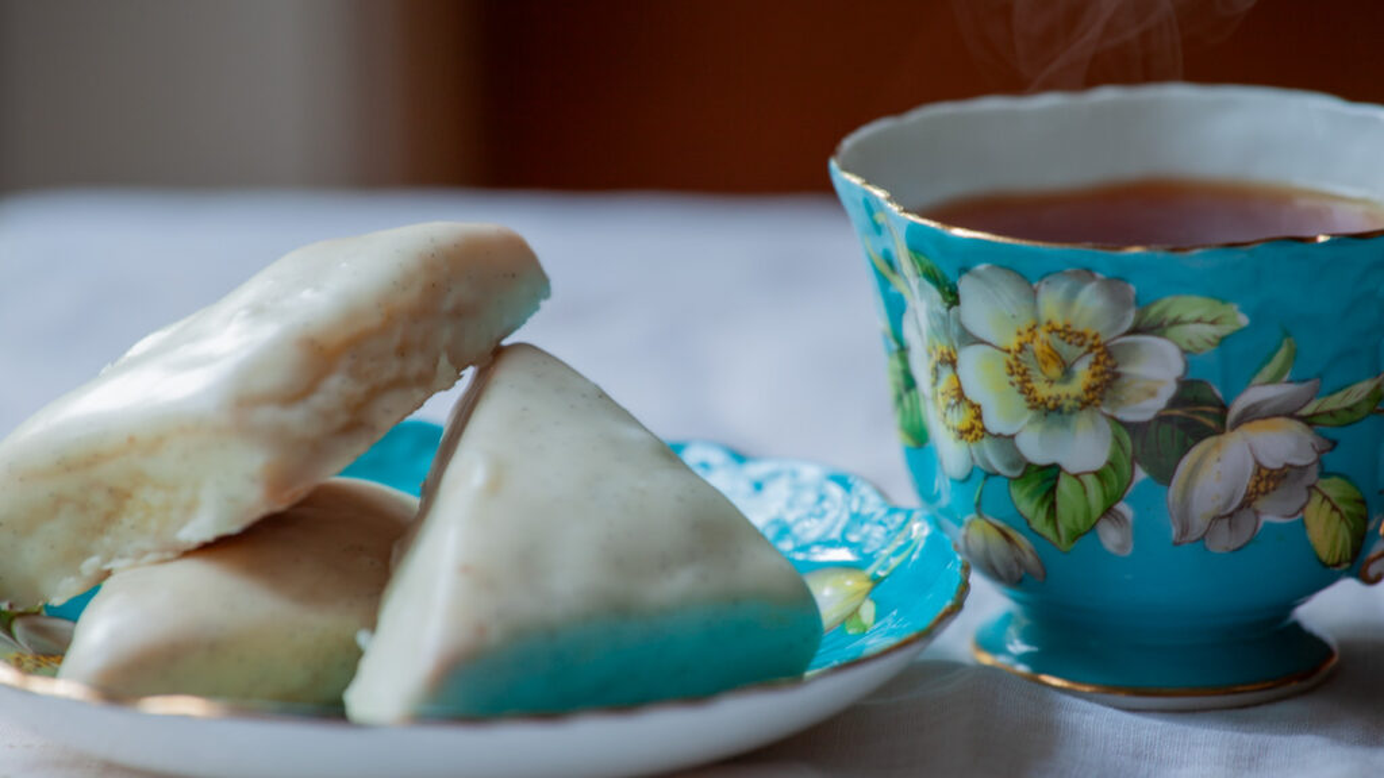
**The teacup foot at [1160, 662] is less than 160 mm from camera, true? Answer yes or no.**
No.

**From where this photo was taken, how far away is the spot at [252, 562]? Give it in mm. Number only.**
318

**How much distance separates the camera from the spot at [658, 545]? Give it in mm. Number only.**
301

**Tell me the distance from the viewpoint to the triangular scone at [571, 569]. Give it in mm. Number only.**
293

**How far from the triangular scone at [571, 569] is the teacup foot at [1160, 662]? Give it in mm. Number only.**
96

**what is distance of the spot at [158, 431] to the camera
Give it in mm. Number only.**
314

**What's the range from the camera to the spot at [979, 388]? Give it in mm. Number only.**
337

